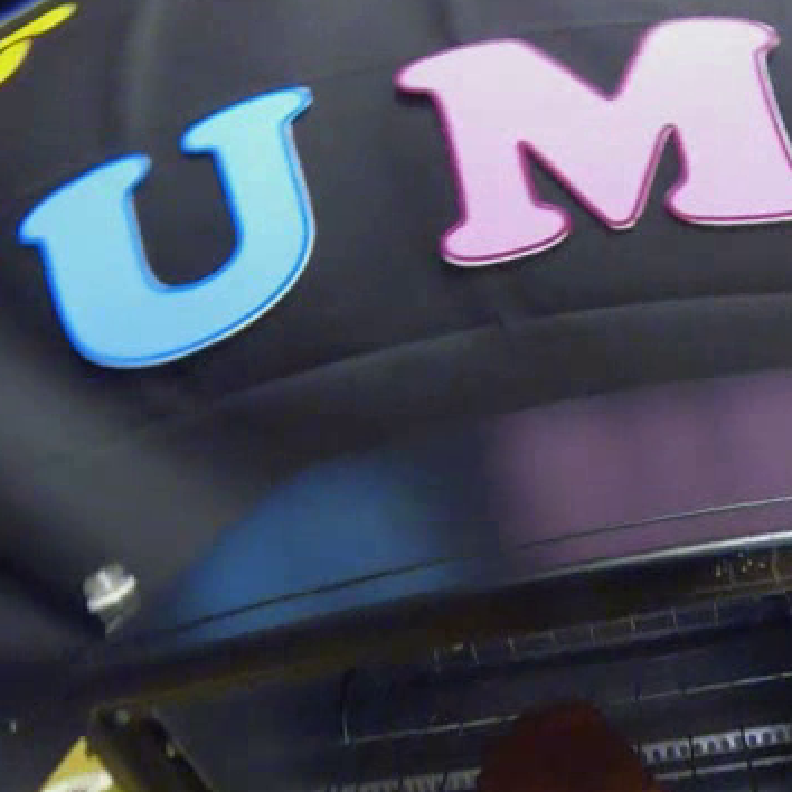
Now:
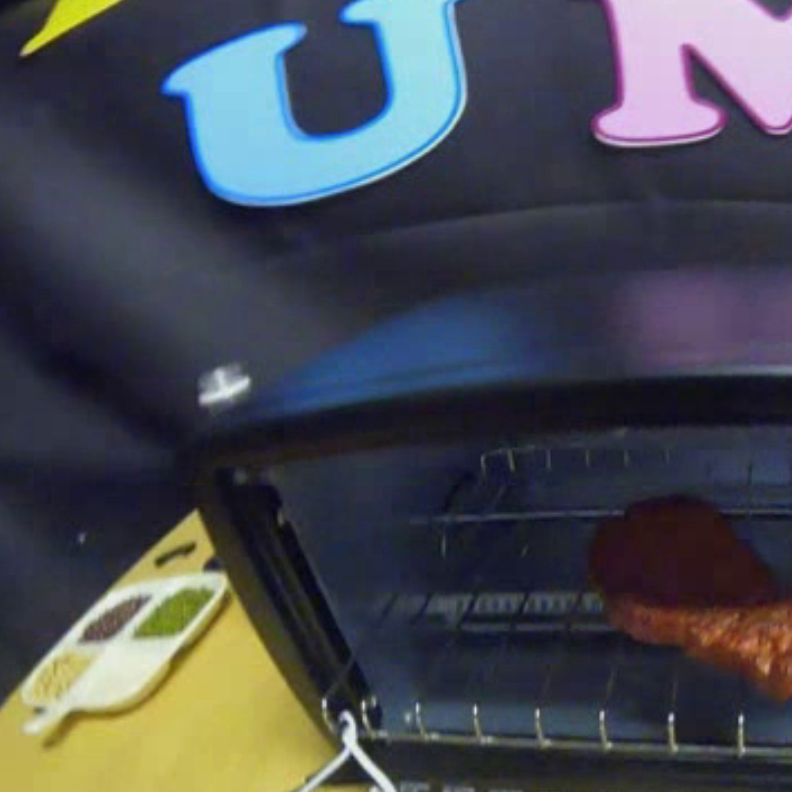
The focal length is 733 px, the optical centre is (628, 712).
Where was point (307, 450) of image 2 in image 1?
[186, 686]
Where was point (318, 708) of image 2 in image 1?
out of view
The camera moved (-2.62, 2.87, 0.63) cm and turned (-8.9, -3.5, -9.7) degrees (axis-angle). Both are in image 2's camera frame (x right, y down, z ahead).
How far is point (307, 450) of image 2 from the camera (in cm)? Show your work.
Same point in image 1: (186, 686)
Lens distortion: too large to triangulate
Estimated depth ≈ 18.7 cm
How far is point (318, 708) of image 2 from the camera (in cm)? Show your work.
Same point in image 1: out of view, so can't triangulate
Estimated depth ≈ 27.8 cm
